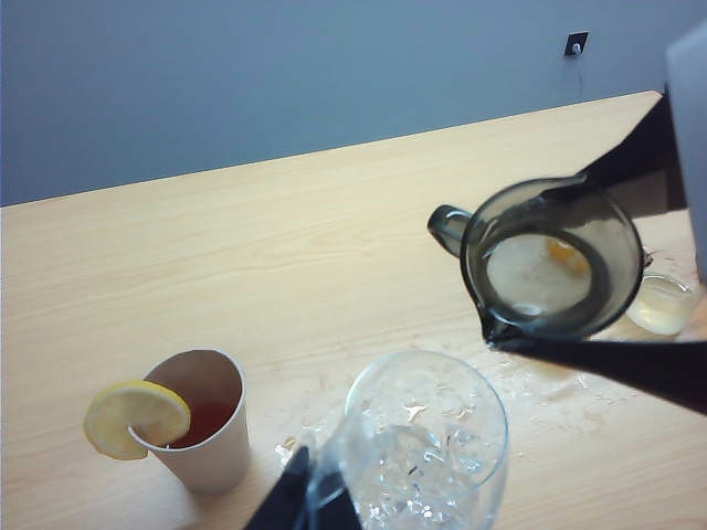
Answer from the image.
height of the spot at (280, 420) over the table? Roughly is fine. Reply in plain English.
Its height is 0 mm.
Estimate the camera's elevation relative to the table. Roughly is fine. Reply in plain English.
The camera is at 379 mm.
